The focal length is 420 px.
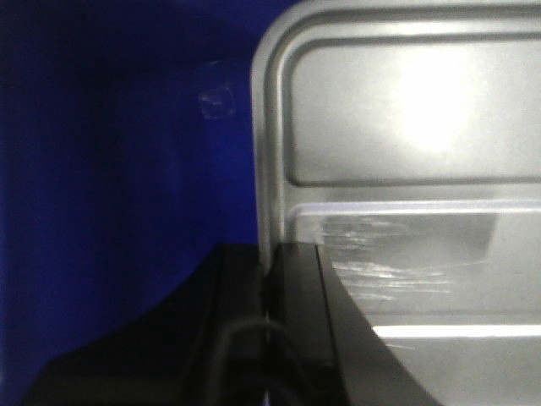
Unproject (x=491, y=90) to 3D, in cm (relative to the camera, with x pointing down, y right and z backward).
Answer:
(-2.5, 6.1, -11.1)

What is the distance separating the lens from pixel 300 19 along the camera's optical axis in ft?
0.330

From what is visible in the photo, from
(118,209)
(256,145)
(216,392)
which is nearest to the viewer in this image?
(216,392)

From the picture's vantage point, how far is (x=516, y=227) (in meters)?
0.125

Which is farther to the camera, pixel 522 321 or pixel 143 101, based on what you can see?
pixel 143 101

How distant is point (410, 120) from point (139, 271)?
296 mm

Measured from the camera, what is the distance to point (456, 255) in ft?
0.426

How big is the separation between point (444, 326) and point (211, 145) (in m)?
0.272

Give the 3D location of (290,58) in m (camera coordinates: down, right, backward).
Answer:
(-0.032, 0.007, -0.106)

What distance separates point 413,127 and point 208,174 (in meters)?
0.268

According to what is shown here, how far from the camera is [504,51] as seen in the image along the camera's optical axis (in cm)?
10.7

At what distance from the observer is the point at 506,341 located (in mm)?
137

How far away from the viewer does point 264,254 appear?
0.113 metres

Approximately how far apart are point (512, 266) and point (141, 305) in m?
0.322

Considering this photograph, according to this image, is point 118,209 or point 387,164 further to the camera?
point 118,209

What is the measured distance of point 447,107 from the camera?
11.1 centimetres

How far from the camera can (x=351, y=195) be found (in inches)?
4.64

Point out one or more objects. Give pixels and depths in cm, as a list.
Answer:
- silver tray (406, 136): 11.3 cm
